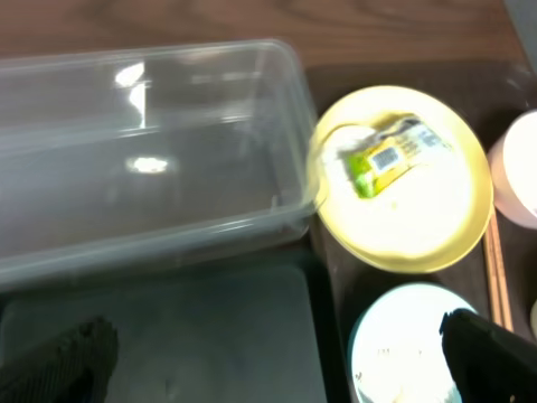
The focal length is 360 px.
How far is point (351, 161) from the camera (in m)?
0.314
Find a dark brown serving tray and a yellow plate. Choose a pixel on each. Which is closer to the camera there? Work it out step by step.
Dark brown serving tray: at (490, 90), depth ≈ 40.7 cm
Yellow plate: at (411, 230), depth ≈ 34.5 cm
Compare the depths: 34.5 < 40.7
Answer: yellow plate
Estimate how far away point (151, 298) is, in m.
0.299
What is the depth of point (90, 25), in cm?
35.6
